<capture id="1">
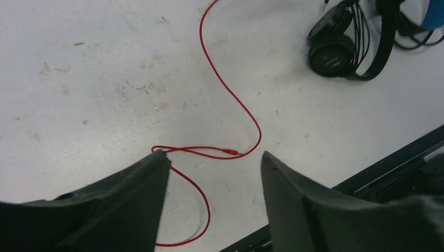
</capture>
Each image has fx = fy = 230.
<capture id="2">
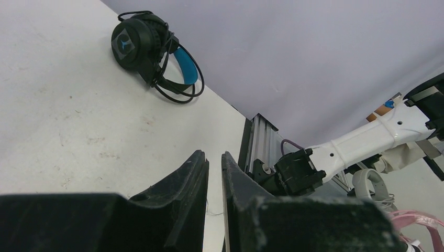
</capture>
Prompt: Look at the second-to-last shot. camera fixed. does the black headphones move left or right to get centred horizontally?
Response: left

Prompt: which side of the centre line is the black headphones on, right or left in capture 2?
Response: left

